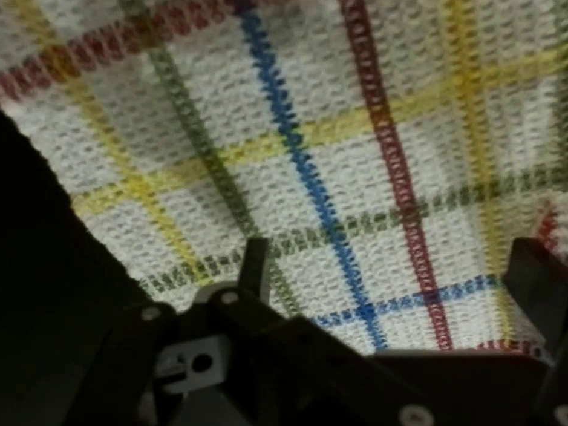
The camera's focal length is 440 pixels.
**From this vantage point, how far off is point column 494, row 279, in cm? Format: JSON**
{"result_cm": 17.1}

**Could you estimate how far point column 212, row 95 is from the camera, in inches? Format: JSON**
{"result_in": 5.4}

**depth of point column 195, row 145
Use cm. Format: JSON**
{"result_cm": 14.7}

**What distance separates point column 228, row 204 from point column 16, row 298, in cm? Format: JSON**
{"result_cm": 10.3}

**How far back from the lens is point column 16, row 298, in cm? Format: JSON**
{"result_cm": 19.0}

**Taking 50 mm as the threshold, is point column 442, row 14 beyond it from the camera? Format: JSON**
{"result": true}

